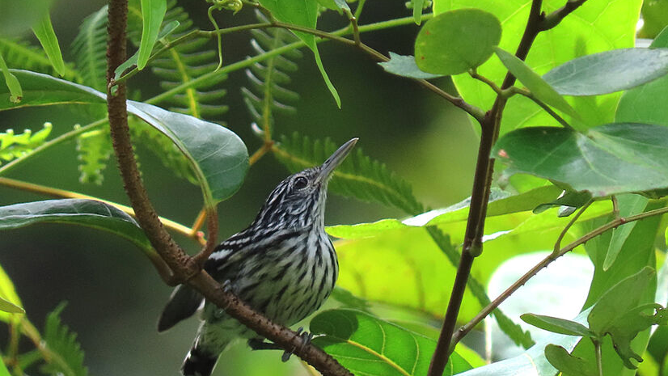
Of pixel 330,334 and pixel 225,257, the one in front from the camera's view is pixel 330,334.
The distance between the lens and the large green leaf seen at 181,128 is 443 millimeters.
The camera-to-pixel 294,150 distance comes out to 569 millimeters.
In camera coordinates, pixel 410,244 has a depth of 610 millimeters.
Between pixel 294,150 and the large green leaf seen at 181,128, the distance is 128 millimeters.
